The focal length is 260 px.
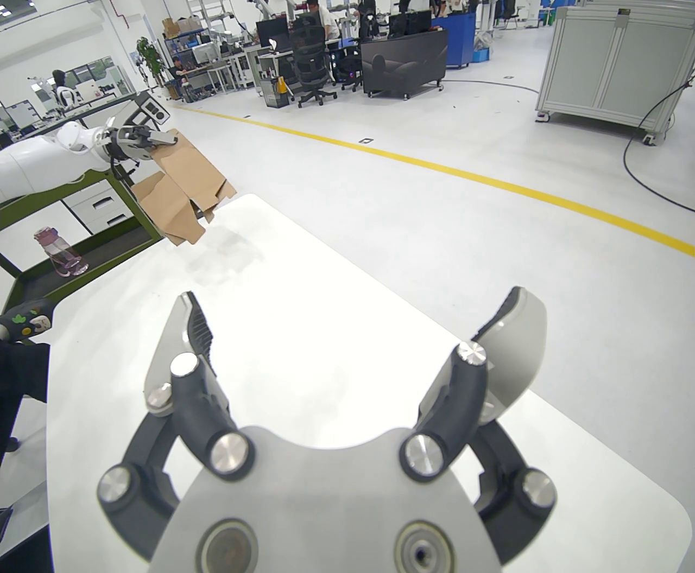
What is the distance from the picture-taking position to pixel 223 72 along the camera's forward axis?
4.149 metres

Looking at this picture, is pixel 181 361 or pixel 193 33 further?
pixel 193 33

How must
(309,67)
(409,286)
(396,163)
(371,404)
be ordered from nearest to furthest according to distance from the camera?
(371,404) < (409,286) < (396,163) < (309,67)

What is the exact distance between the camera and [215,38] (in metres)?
3.861

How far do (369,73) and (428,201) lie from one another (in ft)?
5.445

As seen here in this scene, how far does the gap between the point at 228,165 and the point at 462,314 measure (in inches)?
90.16

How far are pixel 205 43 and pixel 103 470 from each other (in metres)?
5.576

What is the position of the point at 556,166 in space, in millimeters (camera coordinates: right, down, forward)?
(1452, -708, 1637)

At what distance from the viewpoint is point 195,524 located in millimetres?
46

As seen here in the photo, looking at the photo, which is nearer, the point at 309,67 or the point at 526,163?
the point at 526,163

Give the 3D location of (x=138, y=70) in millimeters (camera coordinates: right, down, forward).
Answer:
(-3622, -3613, 4297)

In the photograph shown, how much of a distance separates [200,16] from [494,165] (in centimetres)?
520.7

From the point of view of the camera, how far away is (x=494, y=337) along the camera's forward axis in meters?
0.080

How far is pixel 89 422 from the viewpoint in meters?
0.376

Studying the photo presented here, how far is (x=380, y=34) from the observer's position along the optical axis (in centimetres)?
215.5

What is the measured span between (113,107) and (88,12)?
17.383ft

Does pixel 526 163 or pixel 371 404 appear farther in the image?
pixel 526 163

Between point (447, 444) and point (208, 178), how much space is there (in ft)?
1.923

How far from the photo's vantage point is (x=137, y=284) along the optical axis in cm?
57.5

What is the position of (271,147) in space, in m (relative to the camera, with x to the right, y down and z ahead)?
(-0.670, -1.204, 2.475)

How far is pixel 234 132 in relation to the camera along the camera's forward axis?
293.1cm

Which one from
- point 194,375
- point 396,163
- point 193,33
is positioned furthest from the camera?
point 193,33

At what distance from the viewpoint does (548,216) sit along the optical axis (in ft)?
4.439
